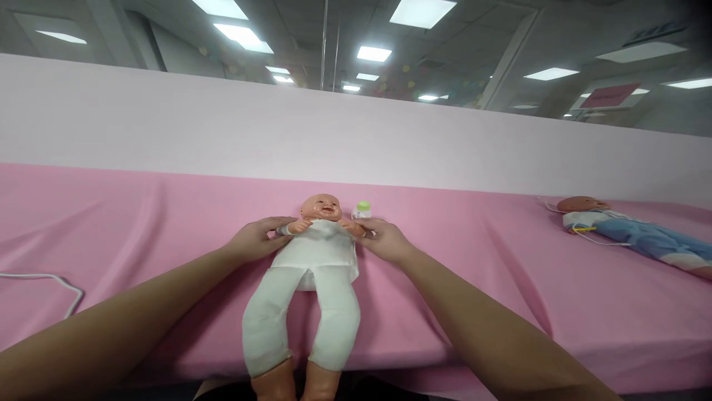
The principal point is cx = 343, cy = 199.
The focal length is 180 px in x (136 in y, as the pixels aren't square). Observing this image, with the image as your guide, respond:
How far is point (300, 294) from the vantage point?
1.032 ft

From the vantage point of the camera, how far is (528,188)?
1.129 meters

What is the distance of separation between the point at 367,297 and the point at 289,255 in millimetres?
175

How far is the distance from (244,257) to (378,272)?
27.0 centimetres

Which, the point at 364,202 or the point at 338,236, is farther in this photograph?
the point at 364,202

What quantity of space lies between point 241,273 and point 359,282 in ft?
0.786

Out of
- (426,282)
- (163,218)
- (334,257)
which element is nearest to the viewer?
(426,282)

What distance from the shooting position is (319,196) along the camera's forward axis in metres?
0.486

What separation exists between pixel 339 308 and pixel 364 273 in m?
0.140

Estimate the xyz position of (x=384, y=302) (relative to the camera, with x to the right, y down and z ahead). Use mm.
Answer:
(72, 241, 313)

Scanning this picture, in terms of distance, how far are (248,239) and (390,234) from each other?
269 millimetres

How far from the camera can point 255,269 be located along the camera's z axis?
37.0 centimetres

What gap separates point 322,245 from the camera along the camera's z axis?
0.361 m

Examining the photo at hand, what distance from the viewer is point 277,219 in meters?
0.392

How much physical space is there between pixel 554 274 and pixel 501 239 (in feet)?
0.521

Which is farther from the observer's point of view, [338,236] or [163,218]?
[163,218]

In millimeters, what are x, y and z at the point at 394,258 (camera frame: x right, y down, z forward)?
(92, 141, 323)

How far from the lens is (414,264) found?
1.011 ft

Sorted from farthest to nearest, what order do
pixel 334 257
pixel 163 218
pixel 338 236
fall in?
pixel 163 218 > pixel 338 236 > pixel 334 257

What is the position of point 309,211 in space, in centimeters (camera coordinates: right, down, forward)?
(-8.9, 4.1, 45.7)

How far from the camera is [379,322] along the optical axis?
27.8 cm

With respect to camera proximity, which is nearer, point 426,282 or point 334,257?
point 426,282

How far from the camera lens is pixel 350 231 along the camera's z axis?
1.192 feet
